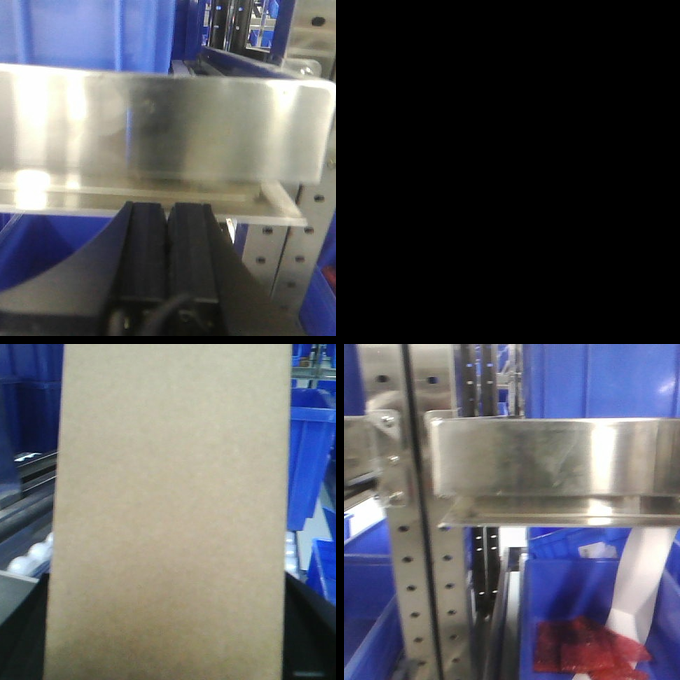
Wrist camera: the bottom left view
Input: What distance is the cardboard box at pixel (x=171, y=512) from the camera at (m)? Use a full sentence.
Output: The cardboard box at pixel (x=171, y=512) lies at roughly 0.085 m from the camera.
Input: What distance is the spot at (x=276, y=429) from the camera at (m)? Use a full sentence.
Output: The spot at (x=276, y=429) lies at roughly 0.084 m from the camera.
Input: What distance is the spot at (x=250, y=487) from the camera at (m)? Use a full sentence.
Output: The spot at (x=250, y=487) lies at roughly 0.084 m from the camera.
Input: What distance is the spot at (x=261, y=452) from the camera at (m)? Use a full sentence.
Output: The spot at (x=261, y=452) lies at roughly 0.084 m from the camera.
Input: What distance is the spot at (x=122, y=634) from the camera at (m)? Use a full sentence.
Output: The spot at (x=122, y=634) lies at roughly 0.084 m from the camera.
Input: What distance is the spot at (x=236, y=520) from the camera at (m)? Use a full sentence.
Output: The spot at (x=236, y=520) lies at roughly 0.085 m from the camera.
